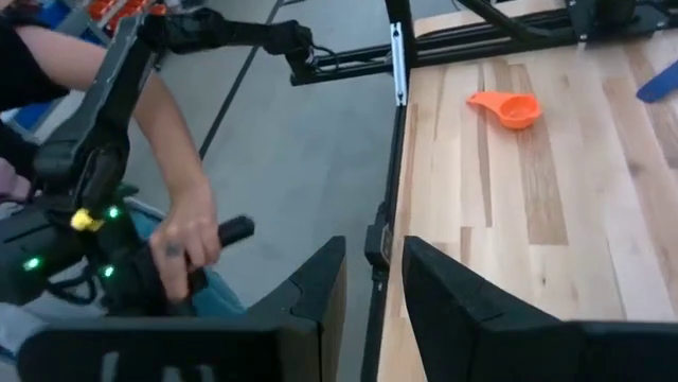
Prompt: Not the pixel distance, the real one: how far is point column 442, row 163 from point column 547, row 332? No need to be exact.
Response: Just about 55 centimeters.

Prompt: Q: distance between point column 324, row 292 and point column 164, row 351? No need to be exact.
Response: About 4 centimeters.

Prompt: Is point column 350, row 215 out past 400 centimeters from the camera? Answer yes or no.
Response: No

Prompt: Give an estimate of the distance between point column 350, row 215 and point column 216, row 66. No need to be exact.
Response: 201 centimeters

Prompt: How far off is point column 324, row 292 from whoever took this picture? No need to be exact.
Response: 7 centimeters.

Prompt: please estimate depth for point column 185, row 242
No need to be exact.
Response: It's about 39 centimeters away.

